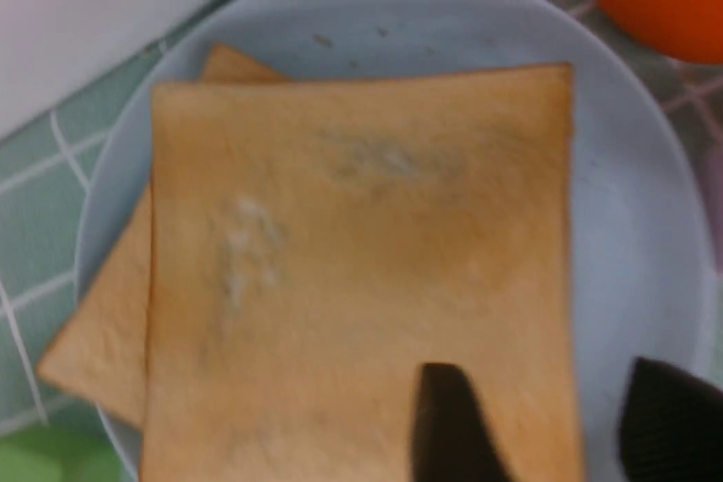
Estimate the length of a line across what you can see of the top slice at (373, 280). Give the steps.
Physical size ≈ 11.3 cm
Edge pixels: (153, 280), (567, 280)
Size in the image = 567 - 153 = 414 px
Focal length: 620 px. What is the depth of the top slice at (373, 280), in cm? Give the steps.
Distance = focal length * physical size / size in the image = 620 * 11.3 / 414 = 16.9 cm
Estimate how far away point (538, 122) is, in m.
0.165
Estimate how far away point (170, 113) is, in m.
0.186
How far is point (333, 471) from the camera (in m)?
0.166
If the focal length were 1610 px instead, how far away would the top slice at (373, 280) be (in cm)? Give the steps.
Distance = focal length * physical size / size in the image = 1610 * 11.3 / 414 = 43.9 cm
